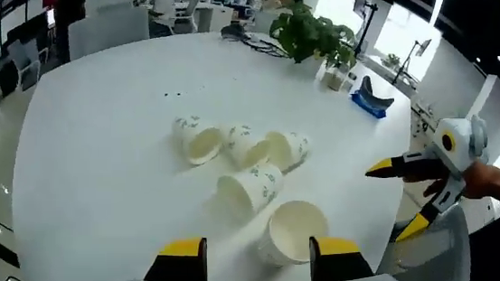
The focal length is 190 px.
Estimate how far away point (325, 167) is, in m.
0.408
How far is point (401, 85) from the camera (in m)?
2.355
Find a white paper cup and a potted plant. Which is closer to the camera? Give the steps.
White paper cup: at (246, 191), depth ≈ 24.5 cm
Potted plant: at (312, 39), depth ≈ 60.5 cm
Comparison: 24.5 < 60.5
Answer: white paper cup
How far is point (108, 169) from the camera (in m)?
0.269
